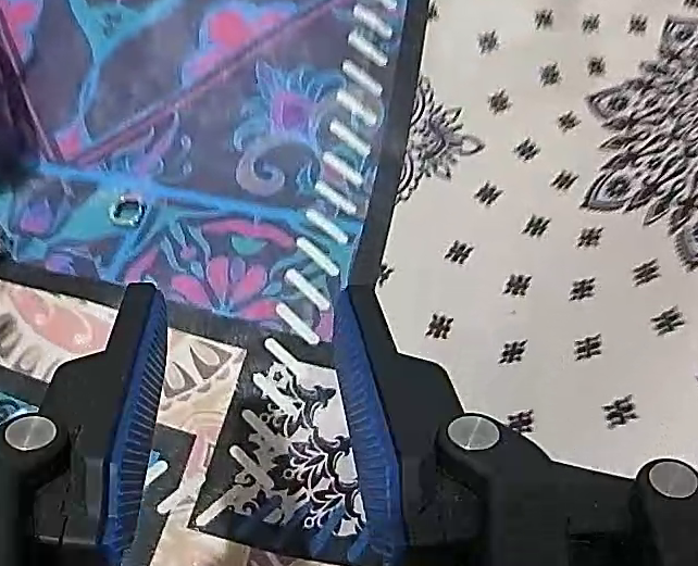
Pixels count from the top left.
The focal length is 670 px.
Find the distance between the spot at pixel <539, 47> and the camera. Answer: approx. 20.0 centimeters
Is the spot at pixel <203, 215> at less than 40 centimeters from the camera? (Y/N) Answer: Y
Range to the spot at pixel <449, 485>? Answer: approx. 8.1 centimeters
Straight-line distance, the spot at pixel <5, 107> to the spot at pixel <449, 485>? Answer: approx. 18.5 centimeters
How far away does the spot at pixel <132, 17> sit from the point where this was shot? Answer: approx. 21.2 centimeters
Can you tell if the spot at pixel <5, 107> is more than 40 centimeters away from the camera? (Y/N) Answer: N
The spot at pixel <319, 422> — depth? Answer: approx. 17.2 centimeters
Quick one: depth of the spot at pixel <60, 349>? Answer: approx. 17.5 centimeters
